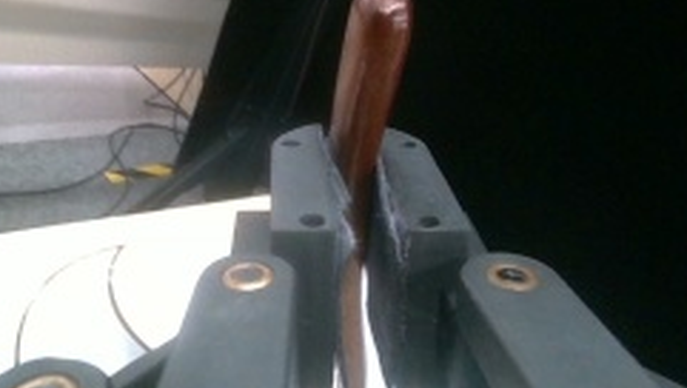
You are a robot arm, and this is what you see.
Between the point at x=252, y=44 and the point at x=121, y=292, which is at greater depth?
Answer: point at x=252, y=44
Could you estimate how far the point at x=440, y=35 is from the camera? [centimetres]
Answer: 141
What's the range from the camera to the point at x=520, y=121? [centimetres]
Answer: 134
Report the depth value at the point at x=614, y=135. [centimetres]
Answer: 124
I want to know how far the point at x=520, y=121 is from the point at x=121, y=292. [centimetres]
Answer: 116
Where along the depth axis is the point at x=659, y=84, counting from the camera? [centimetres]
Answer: 119
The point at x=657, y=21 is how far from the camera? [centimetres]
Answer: 117
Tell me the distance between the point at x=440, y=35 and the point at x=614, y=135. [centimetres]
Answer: 43
